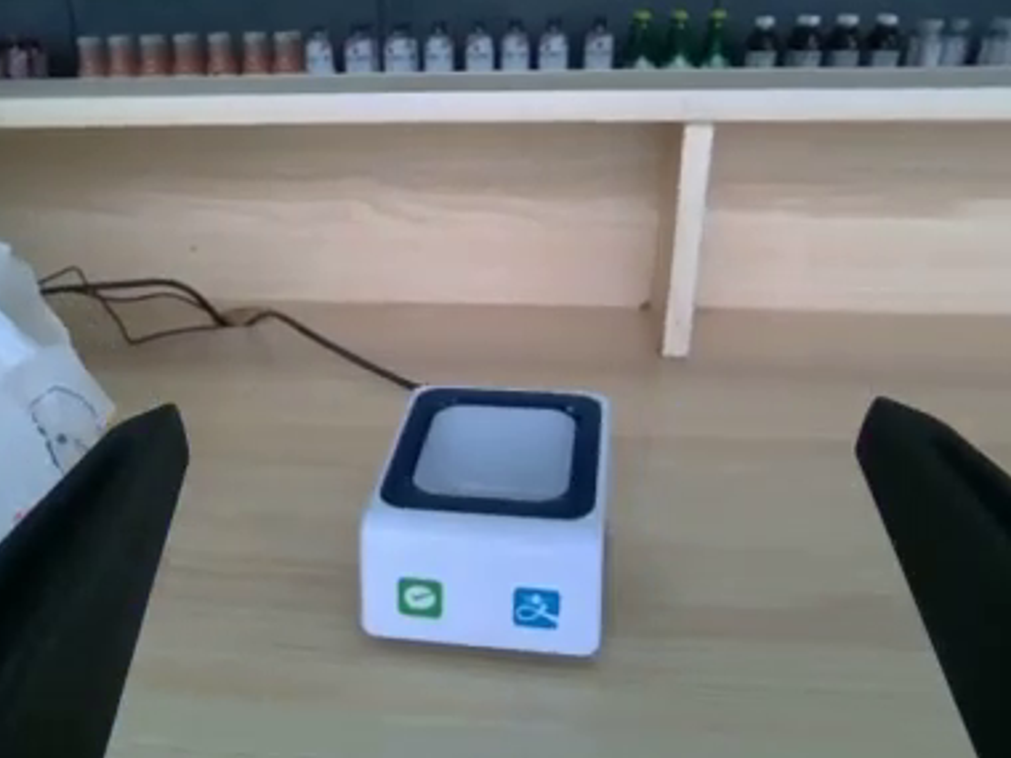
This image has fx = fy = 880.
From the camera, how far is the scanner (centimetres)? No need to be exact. approx. 33 cm
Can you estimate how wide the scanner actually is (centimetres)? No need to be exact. approx. 9 cm
